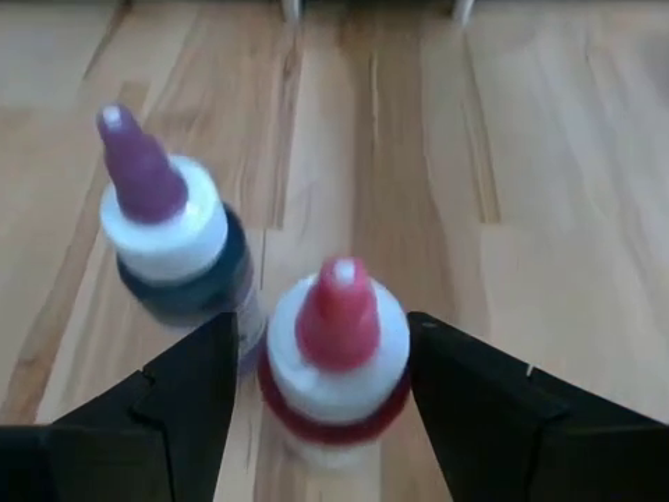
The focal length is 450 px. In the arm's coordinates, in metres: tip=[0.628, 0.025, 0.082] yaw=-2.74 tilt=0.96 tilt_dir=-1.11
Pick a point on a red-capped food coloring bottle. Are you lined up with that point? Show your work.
Red-capped food coloring bottle: pixel (335, 349)
Spot straight below the gripper: (325, 410)
Error right in the picture ≈ 0.001 m
Error up in the picture ≈ -0.013 m, ignoring height (the point only appears above the landing spot because of the viewpoint)
Picture right, in the arm's axes = (cos(yaw), sin(yaw)) = (cos(-2.74), sin(-2.74)) = (-0.920, -0.391)
Picture up, in the arm's axes = (-sin(yaw), cos(yaw)) = (0.391, -0.920)
Move = error right * picture right + error up * picture up = 0.001 * (-0.920, -0.391) + (-0.013) * (0.391, -0.920) = (-0.006, 0.012) m
Target = tip + move = (0.628, 0.025) + (-0.006, 0.012) = (0.622, 0.037) m
Length of the move = sqrt((-0.006)^2 + 0.012^2) = 0.013 m
Lined up (within 0.02 m)? 0.013 < 0.02, so yes
